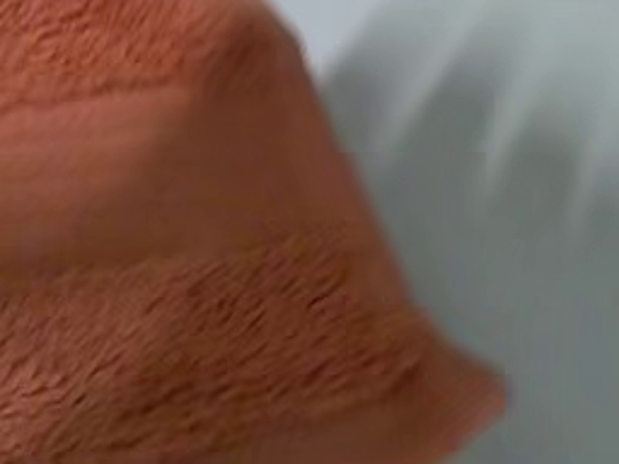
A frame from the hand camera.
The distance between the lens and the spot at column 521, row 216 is 0.208 m.
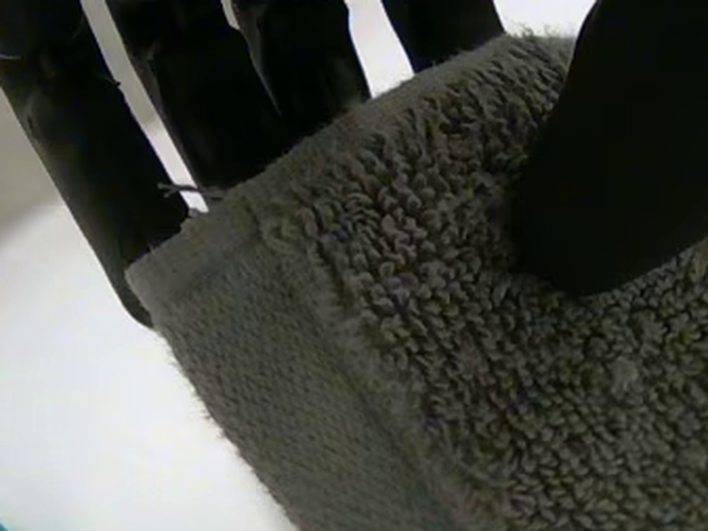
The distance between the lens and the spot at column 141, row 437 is 0.304 m.
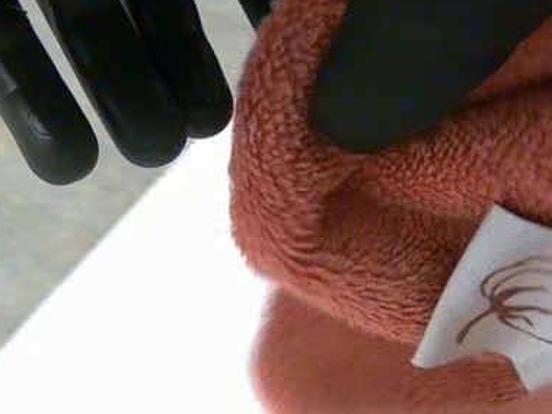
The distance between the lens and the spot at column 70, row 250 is 0.593 m.
